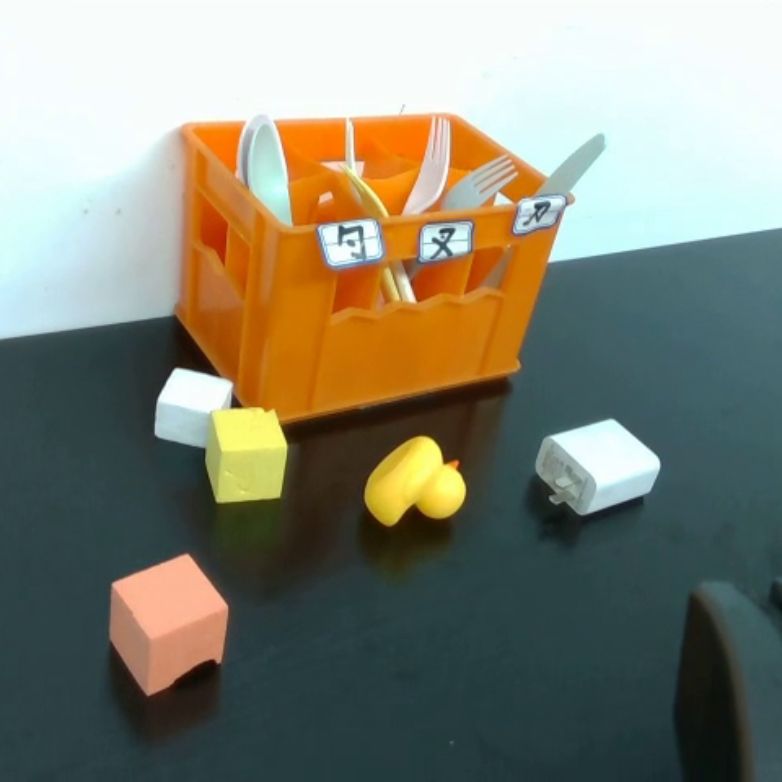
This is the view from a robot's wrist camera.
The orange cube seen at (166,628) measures 5 cm across.
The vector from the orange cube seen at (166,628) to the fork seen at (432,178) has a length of 33 cm.
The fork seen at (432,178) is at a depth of 61 cm.
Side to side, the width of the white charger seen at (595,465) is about 6 cm.
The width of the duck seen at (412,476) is 5 cm.
